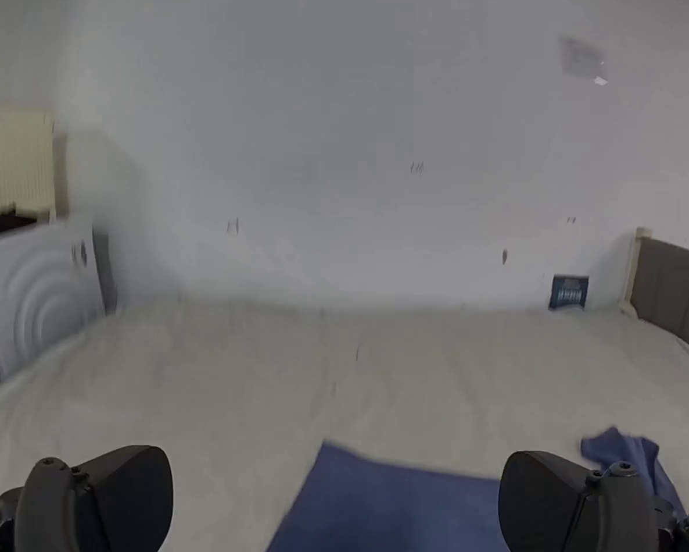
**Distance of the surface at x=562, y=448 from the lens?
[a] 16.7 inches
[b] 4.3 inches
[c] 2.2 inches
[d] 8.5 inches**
a

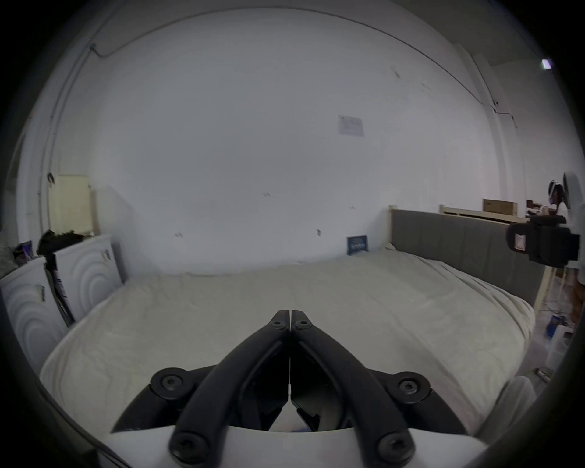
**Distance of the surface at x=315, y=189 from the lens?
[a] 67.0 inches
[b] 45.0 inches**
b

